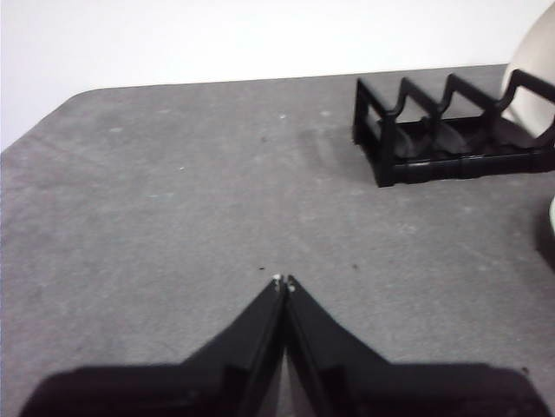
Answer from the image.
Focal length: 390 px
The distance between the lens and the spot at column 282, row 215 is 36.6 cm.
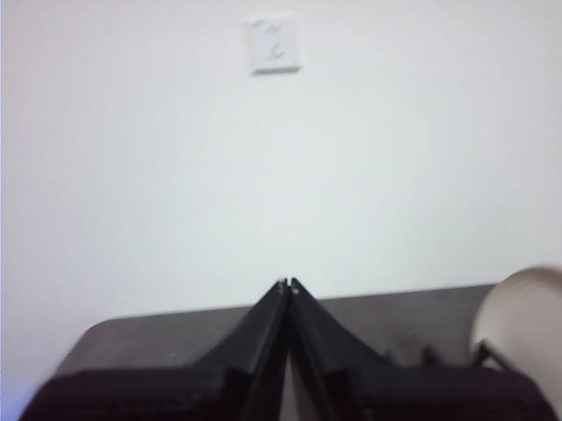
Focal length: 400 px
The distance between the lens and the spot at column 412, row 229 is 81.5 cm.
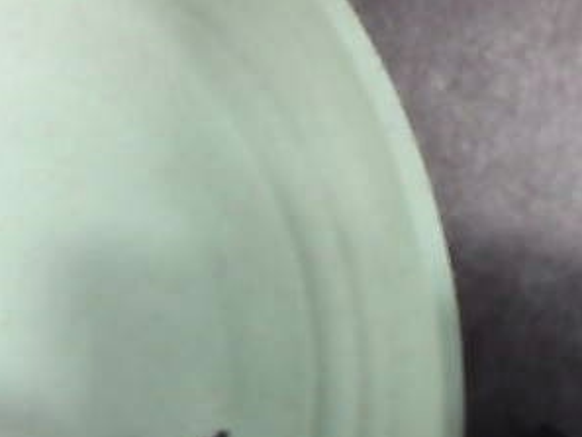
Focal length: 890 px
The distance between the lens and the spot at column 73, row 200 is 15.6 cm.
